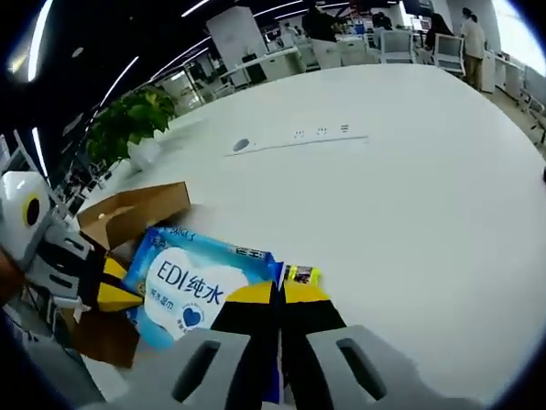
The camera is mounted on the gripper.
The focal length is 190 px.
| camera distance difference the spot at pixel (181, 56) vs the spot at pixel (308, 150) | 3863 millimetres |
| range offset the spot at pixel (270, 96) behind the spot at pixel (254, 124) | 128 millimetres |
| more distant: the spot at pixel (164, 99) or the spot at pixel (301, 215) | The spot at pixel (164, 99) |
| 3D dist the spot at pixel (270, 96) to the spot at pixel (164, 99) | 383 millimetres |
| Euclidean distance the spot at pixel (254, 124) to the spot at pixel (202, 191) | 225 millimetres |
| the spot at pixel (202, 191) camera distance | 326 millimetres |
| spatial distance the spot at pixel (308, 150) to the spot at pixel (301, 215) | 126 millimetres |
